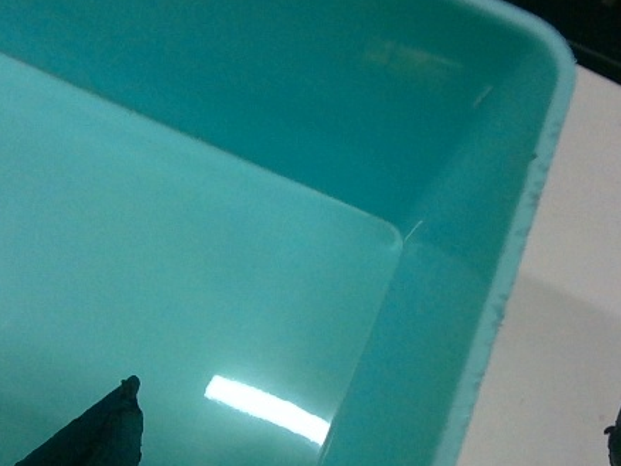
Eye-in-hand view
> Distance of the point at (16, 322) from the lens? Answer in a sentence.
The point at (16, 322) lies at roughly 7.2 inches from the camera.
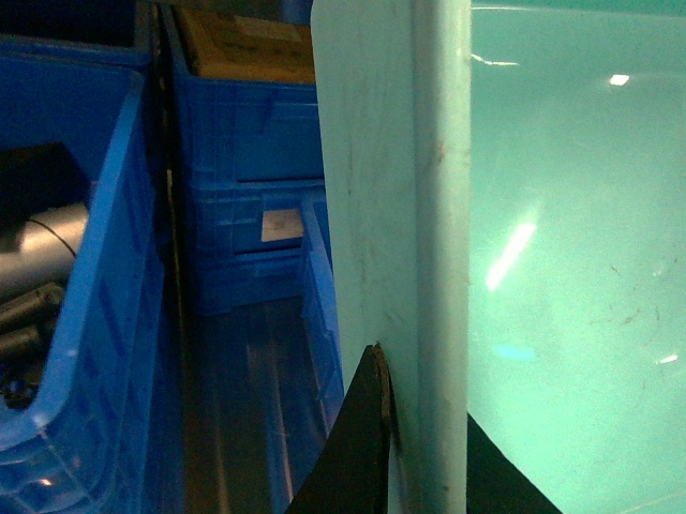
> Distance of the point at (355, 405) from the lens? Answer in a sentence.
The point at (355, 405) lies at roughly 3.0 inches from the camera.
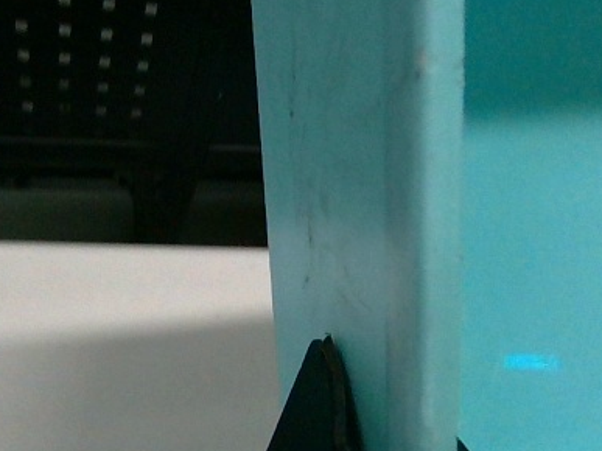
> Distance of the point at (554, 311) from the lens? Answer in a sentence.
The point at (554, 311) lies at roughly 6.9 inches from the camera.
